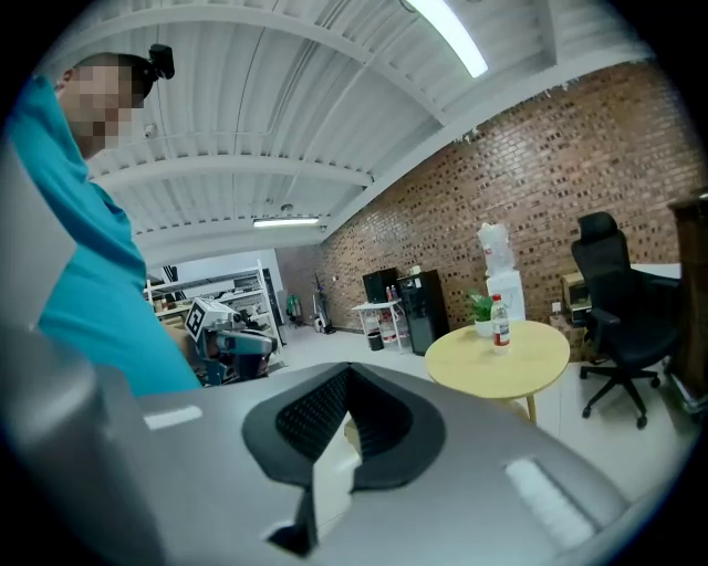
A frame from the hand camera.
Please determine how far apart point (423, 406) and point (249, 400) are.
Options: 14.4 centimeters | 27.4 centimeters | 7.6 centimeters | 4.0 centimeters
7.6 centimeters
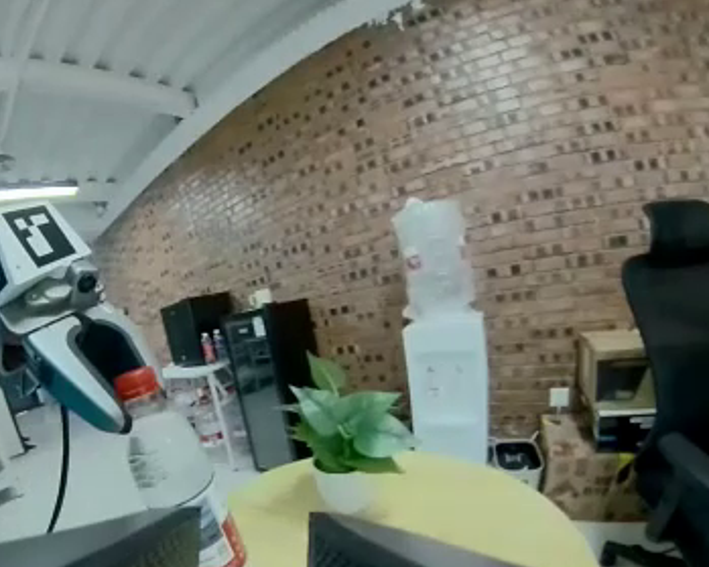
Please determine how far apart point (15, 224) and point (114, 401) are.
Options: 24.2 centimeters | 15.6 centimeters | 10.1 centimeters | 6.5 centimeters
15.6 centimeters
